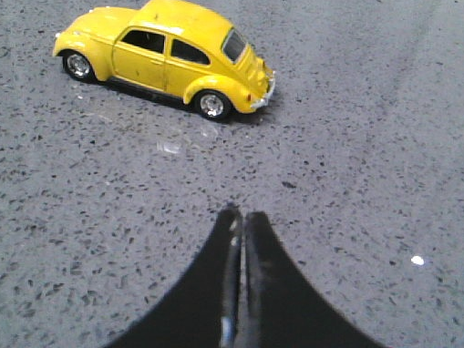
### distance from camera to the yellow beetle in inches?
Roughly 8.1 inches

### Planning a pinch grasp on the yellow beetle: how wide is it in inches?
Roughly 1.8 inches

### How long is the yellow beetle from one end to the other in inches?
Roughly 4.1 inches

